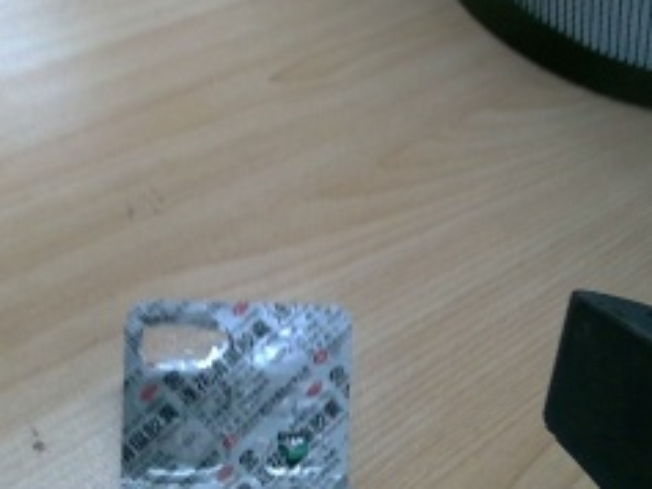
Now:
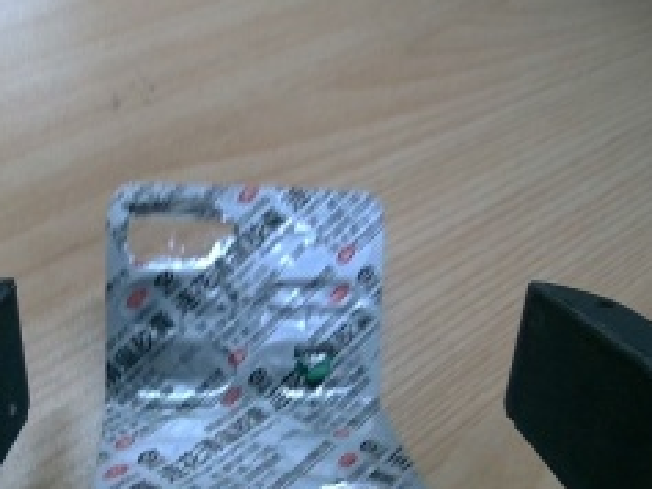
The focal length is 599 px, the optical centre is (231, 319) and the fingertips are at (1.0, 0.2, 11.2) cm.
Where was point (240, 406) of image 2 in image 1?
[232, 482]
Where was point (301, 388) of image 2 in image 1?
[282, 467]
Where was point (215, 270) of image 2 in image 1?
[213, 370]
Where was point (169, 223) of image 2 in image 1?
[176, 332]
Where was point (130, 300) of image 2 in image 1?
[143, 394]
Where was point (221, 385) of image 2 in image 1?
[217, 464]
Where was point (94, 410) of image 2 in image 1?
[112, 483]
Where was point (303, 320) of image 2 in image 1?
[285, 410]
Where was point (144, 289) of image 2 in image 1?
[155, 385]
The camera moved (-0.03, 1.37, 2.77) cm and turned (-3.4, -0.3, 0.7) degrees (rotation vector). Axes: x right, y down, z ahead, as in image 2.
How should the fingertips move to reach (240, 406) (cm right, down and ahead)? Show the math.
Same point in image 1: (232, 482)
Lens distortion: small
Corrected for the turn = (232, 482) rotated by (3.4, 0.3, -0.7) degrees = (237, 444)
Shift in y = 444 - 406 = 38 px
Pixels from centre = 444 - 319 = 125 px
Depth = (focal length * move down - pixels from centre * move ahead) / shift = (599 * 1.37 - 125 * 2.77) / 38 = (820.63 - 346.25) / 38 = 474.38 / 38 = 12.5 cm
Right of the camera = (x - centre x) * depth / focal length = (240 - 231) * 12.5 / 599 = 0.2 cm
Down from the camera = (y - centre y) * depth / focal length = (406 - 319) * 12.5 / 599 = 1.8 cm
From the fingertips = (right, down, depth) - fingertips = (0.2, 1.8, 12.5) - (1.0, 0.2, 11.2) = (-0.8, 1.6, 1.3) cm
Between the fingers? no
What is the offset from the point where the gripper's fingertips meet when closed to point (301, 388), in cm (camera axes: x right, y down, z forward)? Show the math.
Same point in image 1: (282, 467)
Lens distortion: small
Corrected for the turn = (282, 467) rotated by (3.4, 0.3, -0.7) degrees = (286, 429)
Shift in y = 429 - 388 = 41 px
Pixels from centre = 429 - 319 = 110 px
Depth = (focal length * move down - pixels from centre * move ahead) / shift = (599 * 1.37 - 110 * 2.77) / 41 = (820.63 - 304.7) / 41 = 515.93 / 41 = 12.6 cm
Right of the camera = (x - centre x) * depth / focal length = (301 - 231) * 12.6 / 599 = 1.5 cm
Down from the camera = (y - centre y) * depth / focal length = (388 - 319) * 12.6 / 599 = 1.5 cm
From the fingertips = (right, down, depth) - fingertips = (1.5, 1.5, 12.6) - (1.0, 0.2, 11.2) = (0.5, 1.3, 1.4) cm
Between the fingers? maybe
